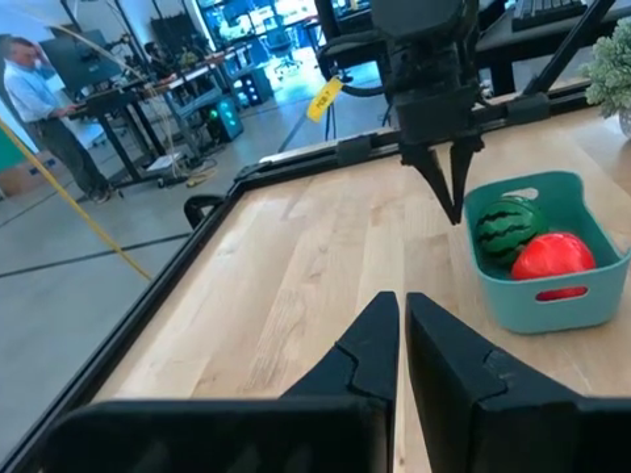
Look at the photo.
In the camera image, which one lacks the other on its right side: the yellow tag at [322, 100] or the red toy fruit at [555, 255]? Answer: the red toy fruit
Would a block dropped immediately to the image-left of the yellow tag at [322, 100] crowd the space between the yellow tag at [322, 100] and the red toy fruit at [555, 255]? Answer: no
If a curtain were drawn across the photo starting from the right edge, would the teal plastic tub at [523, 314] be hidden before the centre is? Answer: yes
